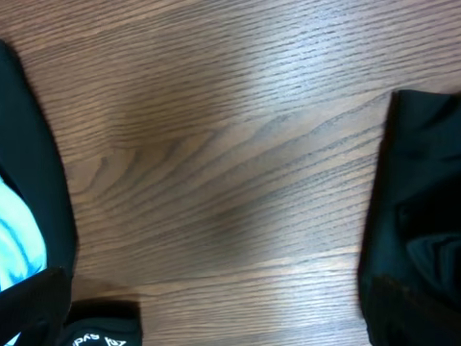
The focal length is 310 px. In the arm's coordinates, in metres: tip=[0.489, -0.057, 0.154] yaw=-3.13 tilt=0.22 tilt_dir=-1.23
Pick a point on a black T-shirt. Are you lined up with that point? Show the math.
Black T-shirt: pixel (450, 193)
Spot straight below the gripper: (234, 167)
Offset right in the image ≈ 0.163 m
Offset up in the image ≈ -0.013 m
Image right, in the arm's axes = (cos(yaw), sin(yaw)) = (cos(-3.13), sin(-3.13)) = (-1.000, -0.012)
Image up, in the arm's axes = (-sin(yaw), cos(yaw)) = (0.012, -1.000)
Move = offset right · image right + offset up · image up = 0.163 · (-1.000, -0.012) + (-0.013) · (0.012, -1.000) = (-0.163, 0.011) m
Target = tip + move = (0.489, -0.057) + (-0.163, 0.011) = (0.326, -0.046) m
Distance to move = √((-0.163)² + 0.011²) = 0.163 m
Lined up (within 0.02 m)? 0.163 ≥ 0.02, so no
